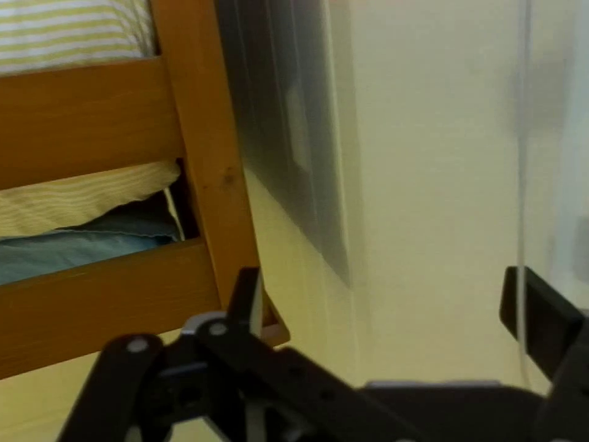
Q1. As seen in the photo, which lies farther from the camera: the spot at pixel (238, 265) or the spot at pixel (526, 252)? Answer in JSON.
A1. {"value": "spot at pixel (238, 265)"}

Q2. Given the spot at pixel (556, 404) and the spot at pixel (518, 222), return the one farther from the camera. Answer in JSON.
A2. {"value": "spot at pixel (518, 222)"}

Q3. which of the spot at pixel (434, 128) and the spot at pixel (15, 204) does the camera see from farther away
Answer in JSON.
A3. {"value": "spot at pixel (15, 204)"}

